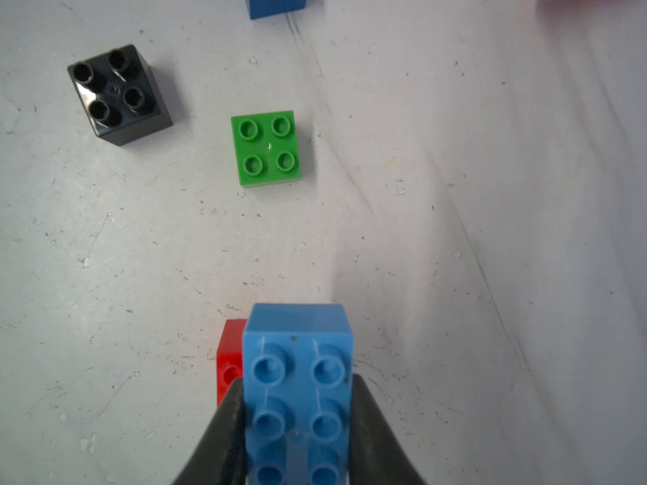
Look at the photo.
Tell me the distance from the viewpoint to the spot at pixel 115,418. It's 14.6 centimetres away.
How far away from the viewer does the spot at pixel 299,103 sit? Roughly 15.5 centimetres from the viewpoint.
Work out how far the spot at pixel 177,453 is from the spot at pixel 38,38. Roughly 22.5 centimetres.
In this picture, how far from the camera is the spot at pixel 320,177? It's roughly 16.2 centimetres from the lens.
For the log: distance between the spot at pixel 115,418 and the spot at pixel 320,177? About 17.7 centimetres, straight-line.
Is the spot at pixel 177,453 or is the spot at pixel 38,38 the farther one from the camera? Probably the spot at pixel 177,453.
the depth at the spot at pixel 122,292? I'd estimate 14.1 centimetres.
